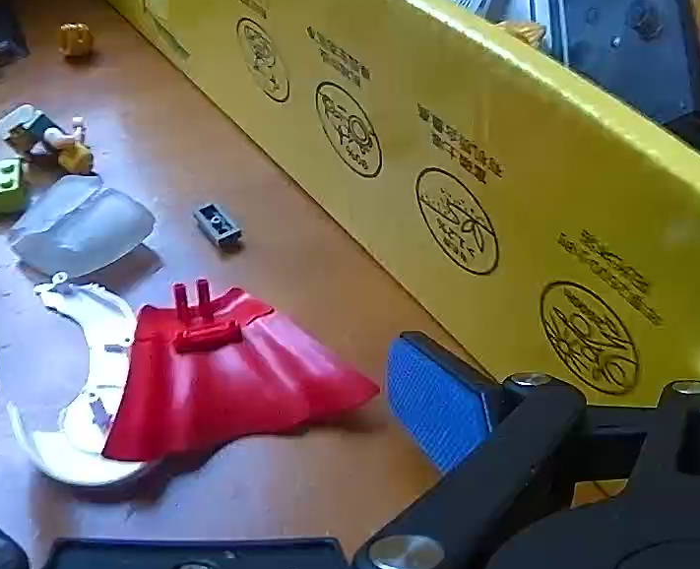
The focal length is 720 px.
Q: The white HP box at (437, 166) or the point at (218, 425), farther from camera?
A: white HP box not found
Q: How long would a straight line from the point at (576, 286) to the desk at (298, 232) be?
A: about 4.1 inches
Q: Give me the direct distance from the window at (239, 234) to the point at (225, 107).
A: can't see any window
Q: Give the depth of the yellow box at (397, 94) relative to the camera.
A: about 6.0 inches
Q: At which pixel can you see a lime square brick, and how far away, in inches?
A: (0, 188), 8.4 inches
